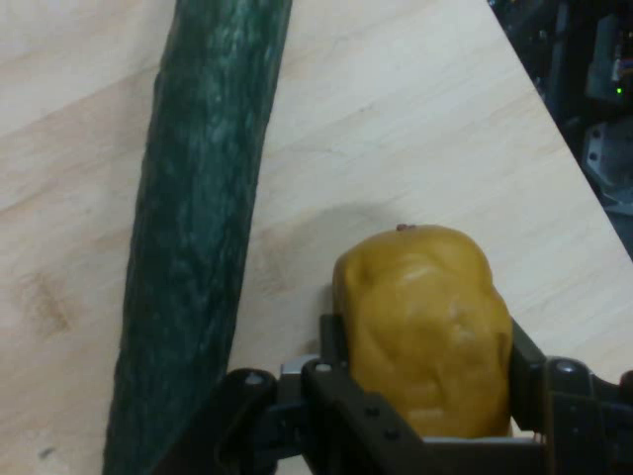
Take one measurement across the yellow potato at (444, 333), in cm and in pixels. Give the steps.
Actual size ~ 4.3 cm
Opposite edges: (349, 350), (510, 322)
Size in pixels = sqrt((510 - 349)**2 + (350 - 322)**2) = 163 px
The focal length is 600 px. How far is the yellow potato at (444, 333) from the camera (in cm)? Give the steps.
Depth = focal length * actual size / size in pixels = 600 * 4.3 / 163 = 15.8 cm
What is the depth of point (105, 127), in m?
0.216
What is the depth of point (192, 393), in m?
0.179
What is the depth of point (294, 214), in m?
0.221
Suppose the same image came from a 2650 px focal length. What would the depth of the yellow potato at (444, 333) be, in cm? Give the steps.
Depth = focal length * actual size / size in pixels = 2650 * 4.3 / 163 = 69.9 cm
